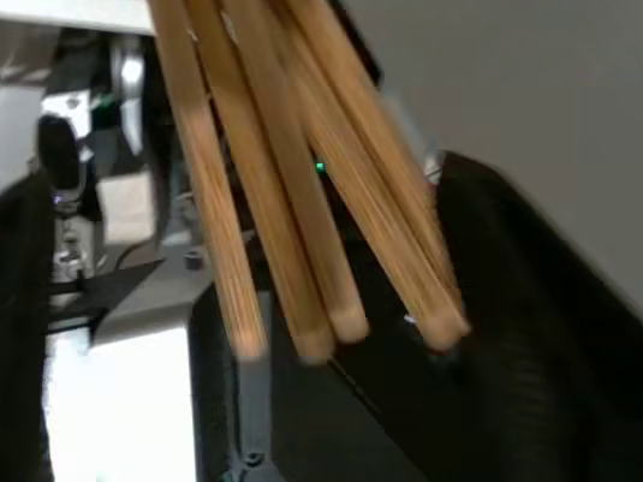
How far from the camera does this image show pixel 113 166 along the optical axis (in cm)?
88.0

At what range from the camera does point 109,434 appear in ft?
1.31

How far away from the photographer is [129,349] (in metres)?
0.38

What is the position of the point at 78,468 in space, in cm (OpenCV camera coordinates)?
(-13.0, 12.1, 40.3)

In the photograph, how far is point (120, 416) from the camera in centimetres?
39.6

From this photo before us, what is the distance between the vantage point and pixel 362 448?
1.132ft

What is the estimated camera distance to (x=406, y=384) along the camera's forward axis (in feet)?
1.16

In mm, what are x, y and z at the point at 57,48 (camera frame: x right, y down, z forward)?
(-206, -150, 579)

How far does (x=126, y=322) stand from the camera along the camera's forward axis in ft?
1.26

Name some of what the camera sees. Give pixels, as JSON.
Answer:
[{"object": "chopsticks", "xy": [266, 176]}]

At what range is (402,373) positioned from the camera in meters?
0.36
